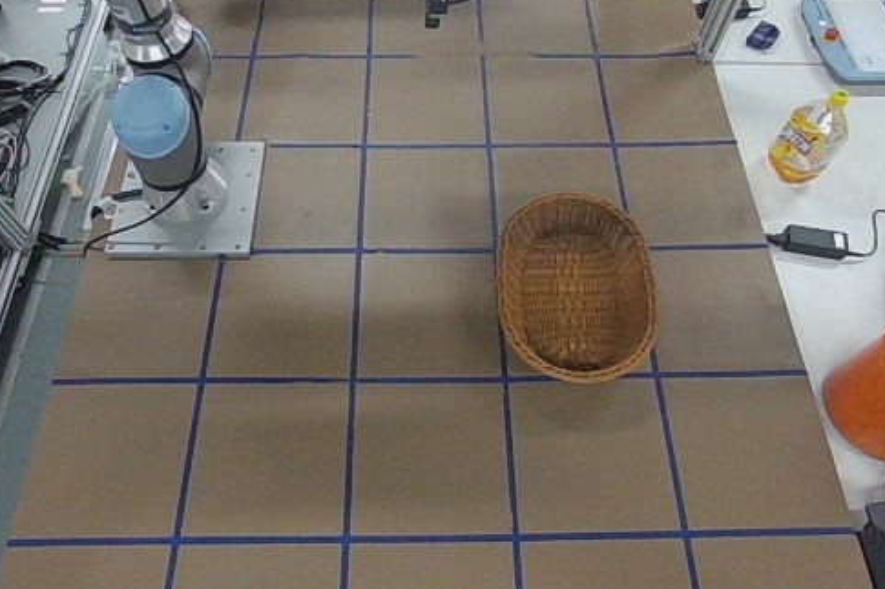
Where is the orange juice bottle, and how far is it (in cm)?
(812, 137), 126.0 cm
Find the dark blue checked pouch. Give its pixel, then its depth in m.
(765, 33), 1.524 m
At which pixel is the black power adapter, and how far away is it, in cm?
(814, 241), 125.4 cm
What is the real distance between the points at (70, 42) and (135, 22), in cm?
169.7
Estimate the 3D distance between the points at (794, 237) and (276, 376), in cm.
98.0
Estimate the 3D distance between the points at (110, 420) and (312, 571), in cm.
39.3
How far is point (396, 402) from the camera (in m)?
1.047
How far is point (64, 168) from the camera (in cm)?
222.1
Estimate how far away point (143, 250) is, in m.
1.179
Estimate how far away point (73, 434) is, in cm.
102.5
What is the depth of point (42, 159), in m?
2.137
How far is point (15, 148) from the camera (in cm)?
213.2
